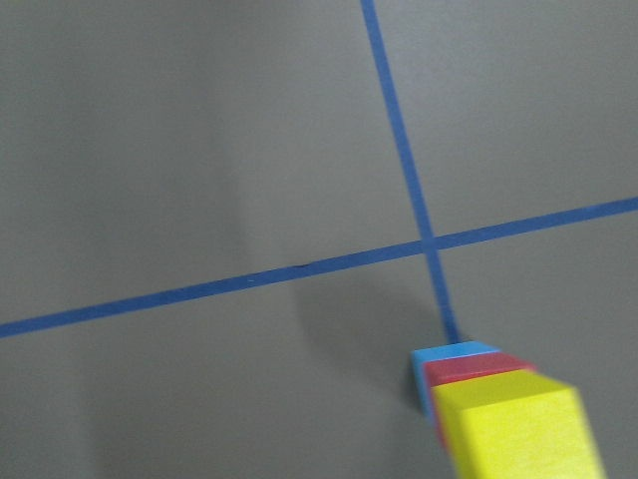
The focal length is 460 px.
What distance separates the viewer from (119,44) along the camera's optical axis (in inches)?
14.26

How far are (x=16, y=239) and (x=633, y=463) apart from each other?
19.13 inches

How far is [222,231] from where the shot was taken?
350mm

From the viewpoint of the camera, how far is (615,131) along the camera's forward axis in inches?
13.83

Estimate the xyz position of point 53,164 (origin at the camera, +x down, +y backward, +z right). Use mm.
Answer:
(-59, -355, -204)

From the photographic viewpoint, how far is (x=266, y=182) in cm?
35.2

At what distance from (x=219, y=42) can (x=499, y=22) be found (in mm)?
219

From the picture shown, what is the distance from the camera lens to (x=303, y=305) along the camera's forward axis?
344 millimetres

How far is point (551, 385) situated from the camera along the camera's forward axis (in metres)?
0.210

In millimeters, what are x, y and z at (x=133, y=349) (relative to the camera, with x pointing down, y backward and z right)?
(80, -343, -138)

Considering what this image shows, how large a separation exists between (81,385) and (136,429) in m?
0.052

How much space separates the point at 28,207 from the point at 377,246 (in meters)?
0.268

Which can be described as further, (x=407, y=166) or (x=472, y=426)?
(x=407, y=166)

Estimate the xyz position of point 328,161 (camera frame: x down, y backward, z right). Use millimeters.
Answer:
(-61, -353, 7)

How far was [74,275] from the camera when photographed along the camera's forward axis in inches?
13.72

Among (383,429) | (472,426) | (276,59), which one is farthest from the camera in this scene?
(276,59)

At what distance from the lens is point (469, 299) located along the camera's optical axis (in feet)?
1.125

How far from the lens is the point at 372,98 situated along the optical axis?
1.168 feet

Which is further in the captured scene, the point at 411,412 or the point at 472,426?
the point at 411,412

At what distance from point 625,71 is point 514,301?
0.199 meters

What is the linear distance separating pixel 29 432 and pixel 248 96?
0.984 ft

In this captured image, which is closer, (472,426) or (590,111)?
(472,426)

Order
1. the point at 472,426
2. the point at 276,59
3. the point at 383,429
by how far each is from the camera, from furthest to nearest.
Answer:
the point at 276,59
the point at 383,429
the point at 472,426
